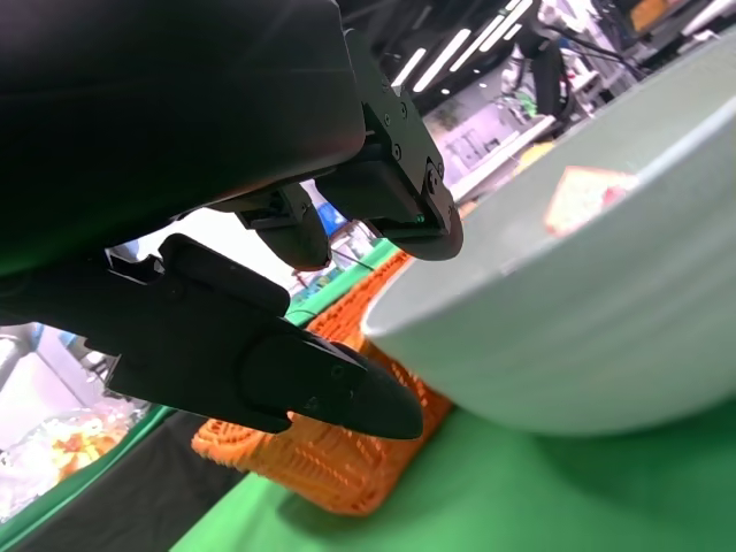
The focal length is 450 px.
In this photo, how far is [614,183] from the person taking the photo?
0.157 metres

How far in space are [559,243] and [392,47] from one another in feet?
21.573

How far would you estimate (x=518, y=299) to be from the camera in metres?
0.118

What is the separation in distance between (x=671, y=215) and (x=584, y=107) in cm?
324.2

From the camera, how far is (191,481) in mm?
780

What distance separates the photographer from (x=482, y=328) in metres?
0.127

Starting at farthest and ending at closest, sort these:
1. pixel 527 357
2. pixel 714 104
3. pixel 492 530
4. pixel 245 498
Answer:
pixel 245 498
pixel 714 104
pixel 492 530
pixel 527 357

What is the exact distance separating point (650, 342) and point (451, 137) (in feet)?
21.125

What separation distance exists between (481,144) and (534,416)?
6.439 metres

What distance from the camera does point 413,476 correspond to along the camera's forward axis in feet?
0.853

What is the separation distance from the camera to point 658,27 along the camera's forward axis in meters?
3.101

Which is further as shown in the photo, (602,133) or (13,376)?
(13,376)

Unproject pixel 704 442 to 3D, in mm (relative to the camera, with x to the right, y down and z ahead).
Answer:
(112, 57, 152)

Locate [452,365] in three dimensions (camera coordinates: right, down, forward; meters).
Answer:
(0.025, 0.028, 0.145)

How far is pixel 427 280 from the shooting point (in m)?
0.278

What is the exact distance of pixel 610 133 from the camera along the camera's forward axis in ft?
0.843

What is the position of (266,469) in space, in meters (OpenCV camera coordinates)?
(-0.056, 0.098, 0.228)

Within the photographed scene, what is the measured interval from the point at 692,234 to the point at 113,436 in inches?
37.64

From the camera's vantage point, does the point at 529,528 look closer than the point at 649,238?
No

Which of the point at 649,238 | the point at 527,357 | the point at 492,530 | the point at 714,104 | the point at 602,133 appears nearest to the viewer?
the point at 649,238

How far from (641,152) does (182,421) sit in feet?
2.661

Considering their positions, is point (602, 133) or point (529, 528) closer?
point (529, 528)

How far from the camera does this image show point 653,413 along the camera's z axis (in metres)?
0.138
